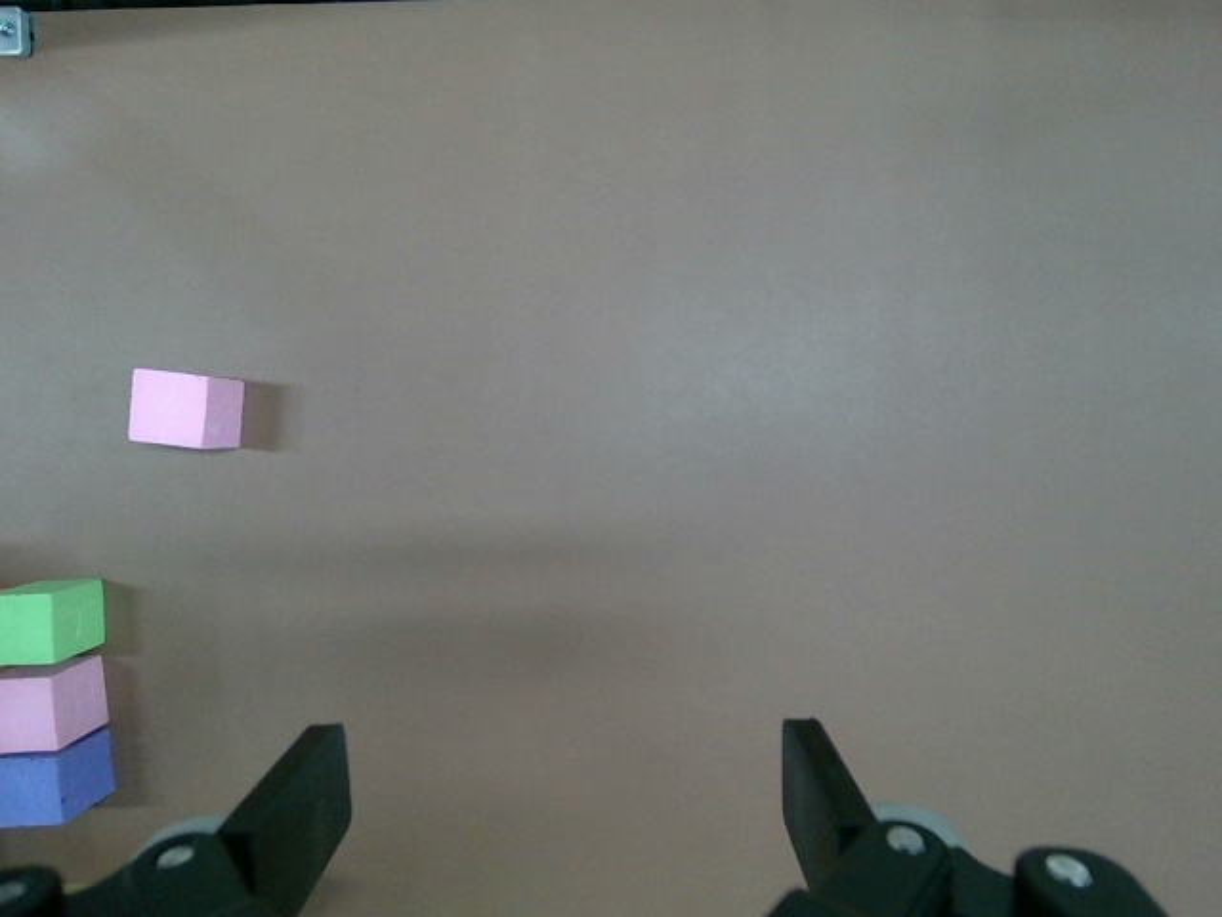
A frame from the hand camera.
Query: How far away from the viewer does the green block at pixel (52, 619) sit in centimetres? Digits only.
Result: 60.9
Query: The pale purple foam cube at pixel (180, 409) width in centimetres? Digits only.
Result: 5.8
